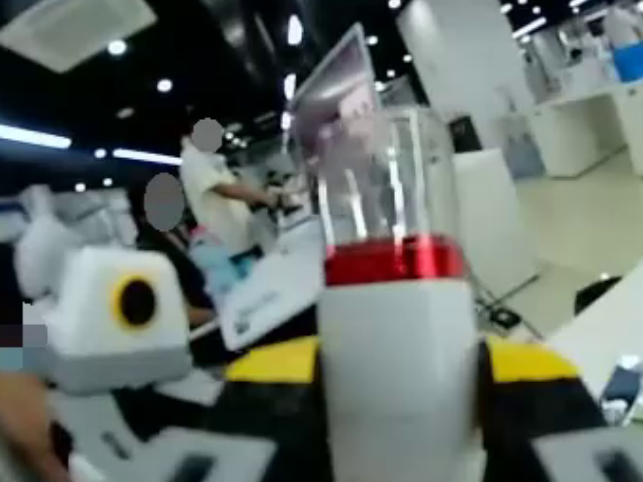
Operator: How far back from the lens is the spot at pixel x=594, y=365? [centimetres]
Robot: 32.5 cm
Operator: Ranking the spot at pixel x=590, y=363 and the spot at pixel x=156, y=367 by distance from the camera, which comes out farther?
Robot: The spot at pixel x=590, y=363
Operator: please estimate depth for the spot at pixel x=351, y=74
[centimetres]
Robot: 45.6 cm
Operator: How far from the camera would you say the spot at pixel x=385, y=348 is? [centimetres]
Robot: 9.2 cm
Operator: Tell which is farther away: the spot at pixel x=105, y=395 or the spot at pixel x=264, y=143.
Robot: The spot at pixel x=264, y=143
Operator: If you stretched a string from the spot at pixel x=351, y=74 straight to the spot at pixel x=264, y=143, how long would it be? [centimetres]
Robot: 514.6 cm
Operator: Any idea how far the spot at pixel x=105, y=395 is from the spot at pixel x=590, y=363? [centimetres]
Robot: 41.4 cm
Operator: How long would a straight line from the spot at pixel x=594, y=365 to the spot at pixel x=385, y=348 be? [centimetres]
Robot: 36.3 cm
